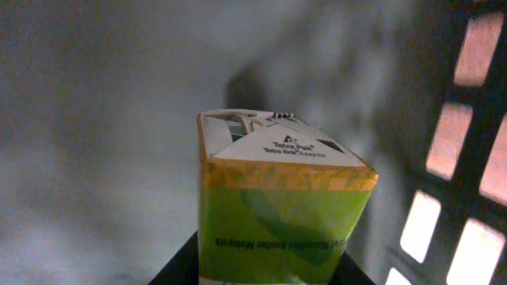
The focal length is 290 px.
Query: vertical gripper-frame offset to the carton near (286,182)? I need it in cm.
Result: 4.1 cm up
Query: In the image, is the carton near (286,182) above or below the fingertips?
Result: above
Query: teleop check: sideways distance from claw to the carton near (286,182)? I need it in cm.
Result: 0.6 cm right
